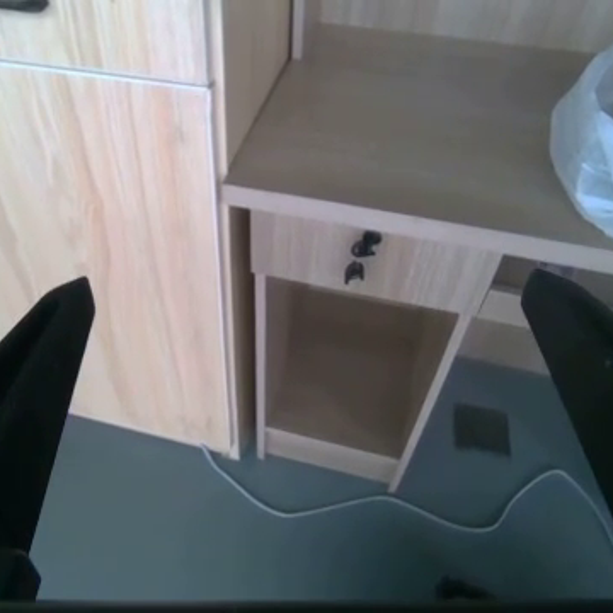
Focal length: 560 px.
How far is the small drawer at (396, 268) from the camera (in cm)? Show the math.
Physical span: about 29.0 cm
Edge pixels: (252, 243), (489, 284)
Span in the image = sqrt((489 - 252)^2 + (284 - 243)^2) = 241 px
Distance from the camera = focal length * physical span / span in the image = 560 * 29.0 / 241 = 67.4 cm
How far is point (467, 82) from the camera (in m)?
0.793
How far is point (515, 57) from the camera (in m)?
0.840
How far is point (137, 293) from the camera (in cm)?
82.2
